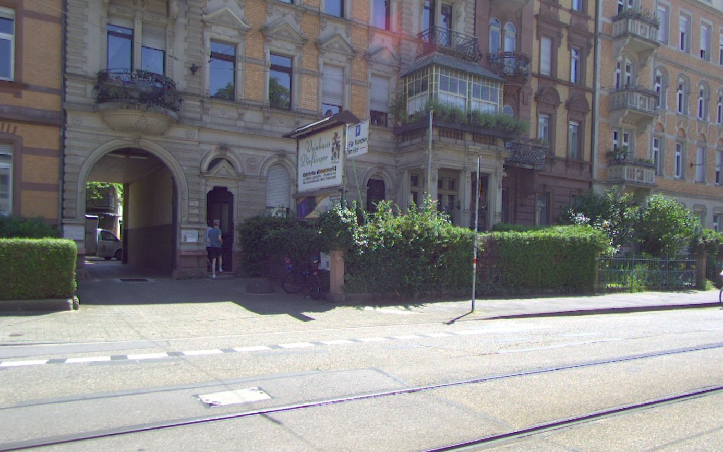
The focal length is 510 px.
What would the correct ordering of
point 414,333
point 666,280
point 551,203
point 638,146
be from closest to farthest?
point 414,333
point 666,280
point 551,203
point 638,146

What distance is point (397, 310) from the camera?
1106cm

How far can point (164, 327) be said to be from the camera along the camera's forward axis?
318 inches

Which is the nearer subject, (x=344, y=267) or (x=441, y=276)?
(x=344, y=267)

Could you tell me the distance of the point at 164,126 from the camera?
636 inches

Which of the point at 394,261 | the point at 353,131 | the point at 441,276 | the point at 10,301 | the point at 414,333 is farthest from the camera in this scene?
the point at 441,276

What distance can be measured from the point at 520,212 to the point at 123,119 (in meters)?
18.4

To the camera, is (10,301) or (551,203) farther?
(551,203)

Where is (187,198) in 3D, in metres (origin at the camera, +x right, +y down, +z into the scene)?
(-5.74, -0.87, 16.46)

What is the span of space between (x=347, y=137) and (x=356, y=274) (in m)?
3.35

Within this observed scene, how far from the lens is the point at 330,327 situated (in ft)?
28.3

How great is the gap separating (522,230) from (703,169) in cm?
2619

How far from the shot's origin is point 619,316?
39.0 ft

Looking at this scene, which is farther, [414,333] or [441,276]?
[441,276]

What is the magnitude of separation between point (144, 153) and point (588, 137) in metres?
22.6

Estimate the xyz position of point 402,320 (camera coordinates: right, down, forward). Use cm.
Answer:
(78, 174, 994)

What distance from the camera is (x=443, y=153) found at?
2039 centimetres

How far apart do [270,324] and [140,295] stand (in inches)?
166

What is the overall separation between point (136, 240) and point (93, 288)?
12.7 meters

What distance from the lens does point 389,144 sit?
2119cm

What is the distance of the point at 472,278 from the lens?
15577 millimetres

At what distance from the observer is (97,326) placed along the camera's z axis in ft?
25.3

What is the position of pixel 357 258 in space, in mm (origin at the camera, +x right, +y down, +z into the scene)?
(-136, 787, 13063)
